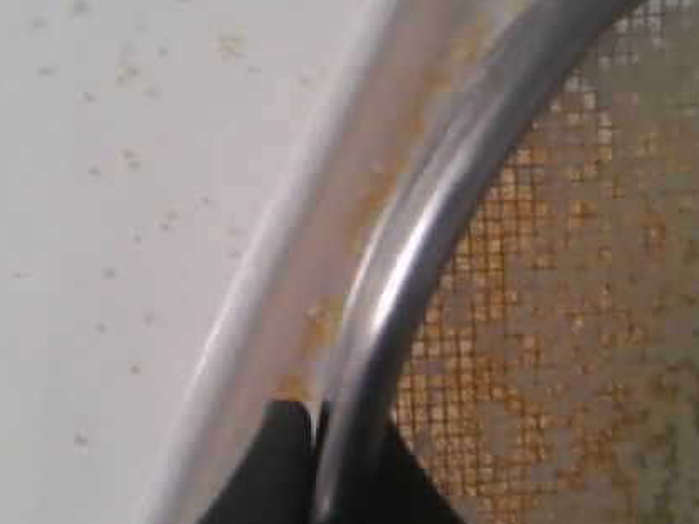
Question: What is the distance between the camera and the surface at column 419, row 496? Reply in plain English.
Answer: The camera sees the surface at column 419, row 496 at a depth of 4 inches.

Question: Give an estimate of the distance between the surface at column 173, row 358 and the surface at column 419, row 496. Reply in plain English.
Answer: Measured point to point, the surface at column 173, row 358 and the surface at column 419, row 496 are 4 inches apart.

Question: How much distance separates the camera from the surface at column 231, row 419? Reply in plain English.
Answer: From where the picture was taken, the surface at column 231, row 419 is about 7 inches away.

